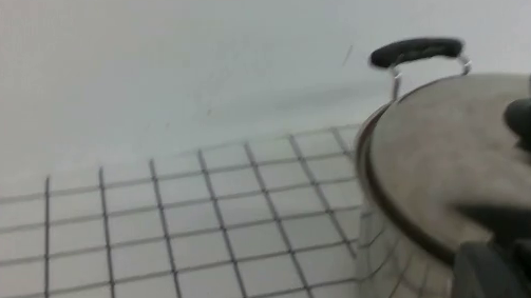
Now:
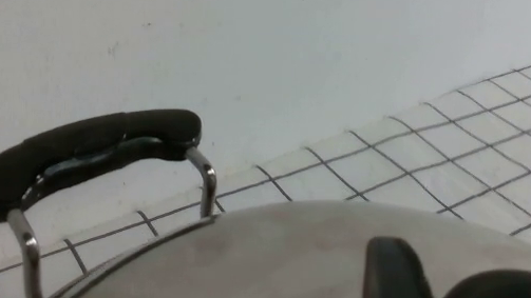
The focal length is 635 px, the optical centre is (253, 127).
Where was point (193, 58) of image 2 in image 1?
[464, 3]
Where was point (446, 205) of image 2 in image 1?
out of view
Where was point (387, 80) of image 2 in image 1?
out of view
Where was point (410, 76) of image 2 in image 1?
out of view
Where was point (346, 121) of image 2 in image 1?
out of view
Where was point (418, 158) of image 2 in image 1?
out of view
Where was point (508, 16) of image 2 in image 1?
out of view
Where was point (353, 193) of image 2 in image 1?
out of view
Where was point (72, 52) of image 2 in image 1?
out of view
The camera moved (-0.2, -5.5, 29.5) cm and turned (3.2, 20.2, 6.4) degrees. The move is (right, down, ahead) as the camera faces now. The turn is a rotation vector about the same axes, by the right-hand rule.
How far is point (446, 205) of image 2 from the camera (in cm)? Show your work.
In image 1: out of view, so can't triangulate
Depth ≈ 50.0 cm
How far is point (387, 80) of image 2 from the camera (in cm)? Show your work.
In image 1: out of view, so can't triangulate
Depth ≈ 53.4 cm
